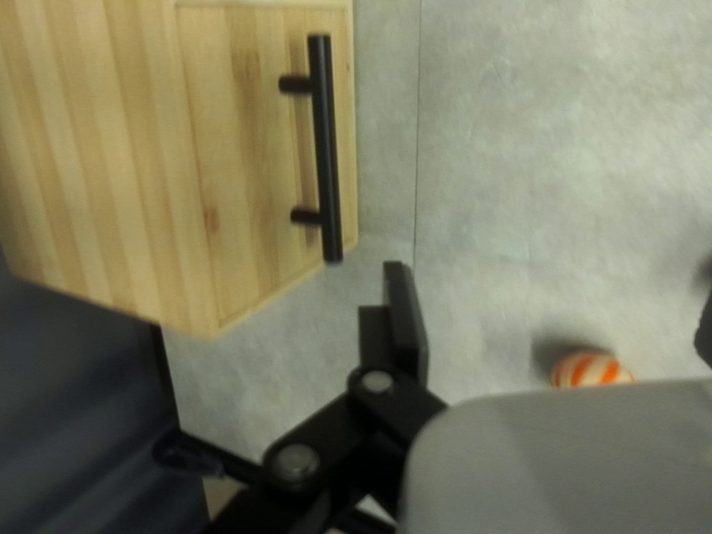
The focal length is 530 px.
The estimated depth of pixel column 458, row 76 from the camera is 0.340 m.
The estimated depth of pixel column 561, row 217 from the camera is 0.335 m.
The estimated depth of pixel column 318, row 92 from the camera is 0.232 m.
The estimated depth of pixel column 605, row 503 from the camera is 0.065 m.
The estimated depth of pixel column 91, row 359 from the camera is 0.675 m.
The estimated depth of pixel column 12, row 310 from the camera is 0.585 m.
